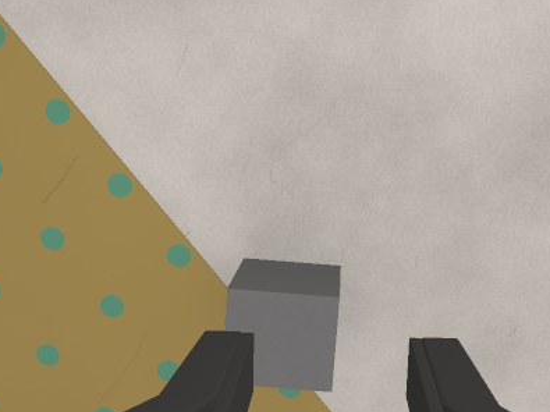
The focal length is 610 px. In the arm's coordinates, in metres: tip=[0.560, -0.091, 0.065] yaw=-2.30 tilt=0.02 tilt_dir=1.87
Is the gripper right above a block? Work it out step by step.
Block: pixel (287, 320)
Going straight down, the gripper lands at: (332, 329)
Offset right in the image ≈ -0.011 m
Offset up in the image ≈ 0.002 m
Image right, in the arm's axes = (cos(yaw), sin(yaw)) = (cos(-2.30), sin(-2.30)) = (-0.666, -0.746)
Image up, in the arm's axes = (-sin(yaw), cos(yaw)) = (0.746, -0.666)
Move = offset right × image right + offset up × image up = -0.011 × (-0.666, -0.746) + 0.002 × (0.746, -0.666) = (0.009, 0.007) m
Target = tip + move = (0.560, -0.091) + (0.009, 0.007) = (0.569, -0.084) m
Distance to move = √(0.009² + 0.007²) = 0.011 m
Lined up (within 0.02 m)? 0.011 < 0.02, so yes
